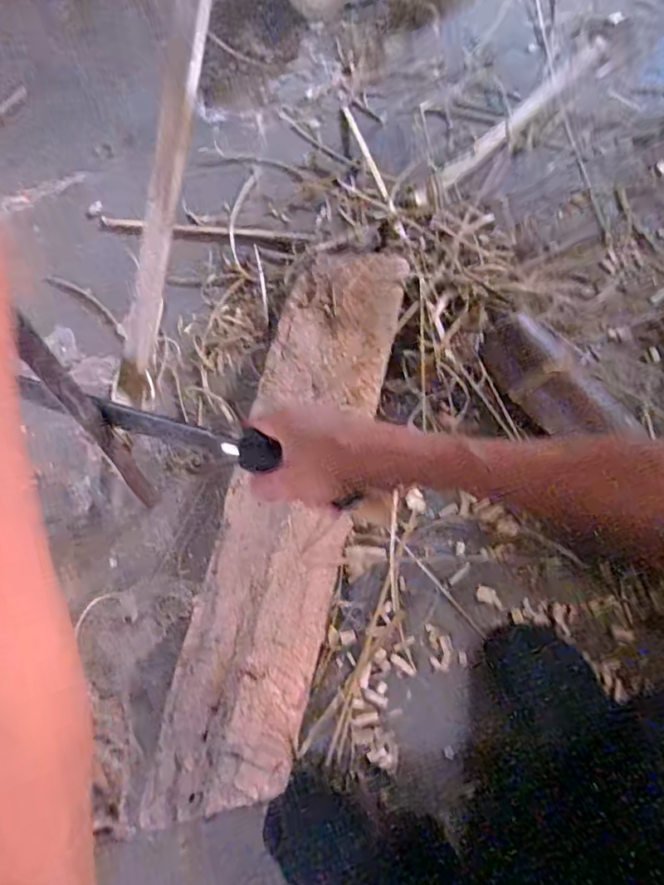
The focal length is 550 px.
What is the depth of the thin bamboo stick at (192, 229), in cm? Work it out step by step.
Edge pixels: (98, 223), (310, 241)
Physical size ≈ 24.7 cm
Size in pixels = sqrt((310 - 98)^2 + (241 - 223)^2) = 213 px
Depth = focal length * physical size / size in pixels = 550 * 24.7 / 213 = 63.8 cm
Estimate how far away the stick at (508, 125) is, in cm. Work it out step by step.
Edge pixels: (416, 205), (607, 43)
Physical size ≈ 30.7 cm
Size in pixels = sqrt((607 - 416)^2 + (205 - 43)^2) = 250 px
Depth = focal length * physical size / size in pixels = 550 * 30.7 / 250 = 67.5 cm
